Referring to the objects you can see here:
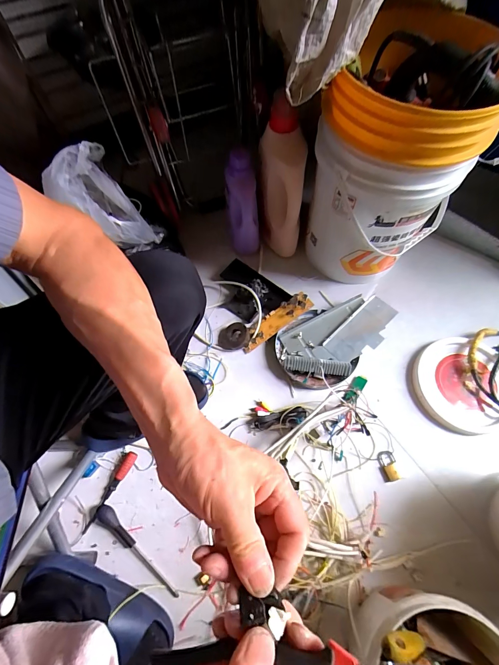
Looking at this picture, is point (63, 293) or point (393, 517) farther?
point (393, 517)

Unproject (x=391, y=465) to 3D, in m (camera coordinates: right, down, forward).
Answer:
(0.298, 0.280, 0.667)

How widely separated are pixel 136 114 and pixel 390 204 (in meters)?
0.61

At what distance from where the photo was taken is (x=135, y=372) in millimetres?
269

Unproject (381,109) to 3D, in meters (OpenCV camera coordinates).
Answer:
(0.189, -0.320, 0.454)

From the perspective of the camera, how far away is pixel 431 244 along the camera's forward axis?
91.3cm

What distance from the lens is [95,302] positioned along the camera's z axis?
10.96 inches

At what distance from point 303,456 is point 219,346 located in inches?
12.54

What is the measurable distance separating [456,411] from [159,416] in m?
0.72

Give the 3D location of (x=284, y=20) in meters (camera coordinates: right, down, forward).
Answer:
(0.049, -0.445, 0.452)

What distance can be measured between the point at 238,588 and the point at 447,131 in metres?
0.60

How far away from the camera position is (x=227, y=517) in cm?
21.4

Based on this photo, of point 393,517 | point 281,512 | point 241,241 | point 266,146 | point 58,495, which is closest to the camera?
point 281,512

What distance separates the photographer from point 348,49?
1.465 ft

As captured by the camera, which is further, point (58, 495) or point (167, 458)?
point (58, 495)

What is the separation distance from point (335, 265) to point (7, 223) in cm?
72.9

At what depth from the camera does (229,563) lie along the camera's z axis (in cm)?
22.0

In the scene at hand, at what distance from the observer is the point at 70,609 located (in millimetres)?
468

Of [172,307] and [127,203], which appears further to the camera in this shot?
[127,203]

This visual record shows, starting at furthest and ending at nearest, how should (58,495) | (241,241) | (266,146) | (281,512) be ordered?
1. (241,241)
2. (266,146)
3. (58,495)
4. (281,512)

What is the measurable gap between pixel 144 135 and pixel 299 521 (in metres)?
0.84

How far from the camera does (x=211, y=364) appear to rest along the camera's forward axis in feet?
2.56

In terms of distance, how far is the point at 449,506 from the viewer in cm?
64.0
